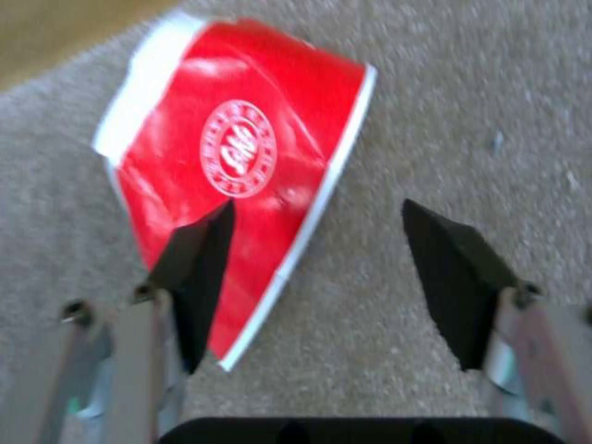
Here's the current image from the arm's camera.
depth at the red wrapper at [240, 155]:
152 mm.
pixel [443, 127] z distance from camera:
192 mm.
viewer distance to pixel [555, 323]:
66 mm.
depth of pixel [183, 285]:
78 mm.
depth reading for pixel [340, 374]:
195 mm.
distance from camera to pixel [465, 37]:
192 mm.
